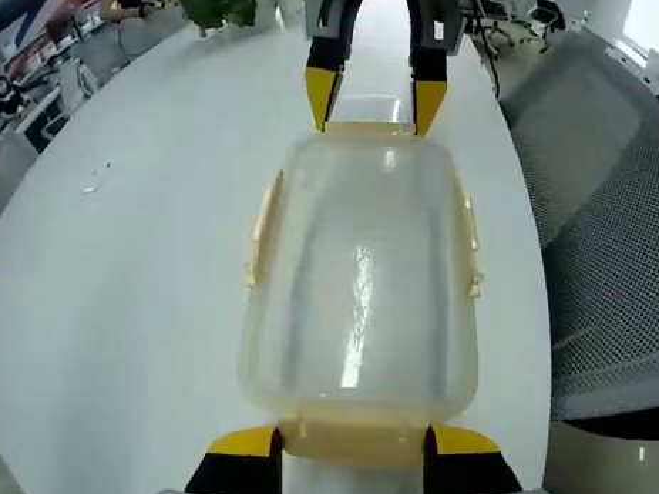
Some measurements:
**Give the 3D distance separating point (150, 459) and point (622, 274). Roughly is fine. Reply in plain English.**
The vector from point (150, 459) to point (622, 274) has a length of 42 cm.

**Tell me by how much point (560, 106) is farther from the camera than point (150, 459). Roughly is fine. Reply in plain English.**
Compared with point (150, 459), point (560, 106) is farther from the lens by 11 cm.

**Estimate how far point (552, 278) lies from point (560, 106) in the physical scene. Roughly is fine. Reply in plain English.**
The 3D distance between point (560, 106) and point (552, 278) comes to 24 cm.

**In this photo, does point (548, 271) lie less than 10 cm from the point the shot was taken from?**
No.

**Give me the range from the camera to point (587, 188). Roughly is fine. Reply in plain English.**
Along the camera's viewing axis, point (587, 188) is 22 cm out.

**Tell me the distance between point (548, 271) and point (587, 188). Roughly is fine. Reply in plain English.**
The 3D distance between point (548, 271) and point (587, 188) comes to 10 cm.

